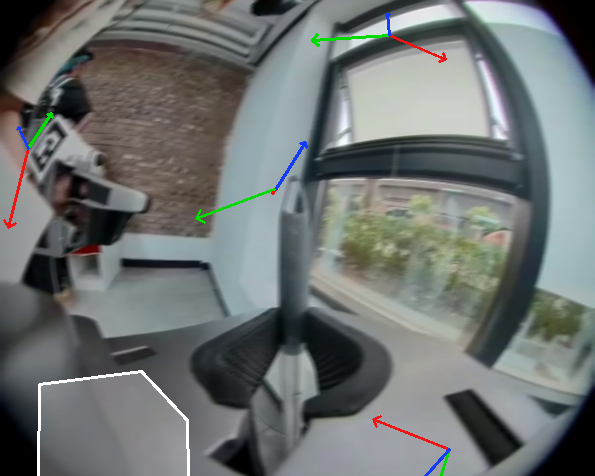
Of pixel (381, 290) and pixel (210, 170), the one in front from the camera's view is pixel (381, 290).
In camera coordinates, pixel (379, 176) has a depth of 513 mm.
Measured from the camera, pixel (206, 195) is 1387 mm away.
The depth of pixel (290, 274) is 94 mm.
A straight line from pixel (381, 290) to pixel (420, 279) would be 157 mm long.
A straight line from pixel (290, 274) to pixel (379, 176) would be 596 mm long.
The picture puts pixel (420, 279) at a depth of 427 mm.
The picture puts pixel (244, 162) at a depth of 805 mm.
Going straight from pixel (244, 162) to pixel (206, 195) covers 873 mm.
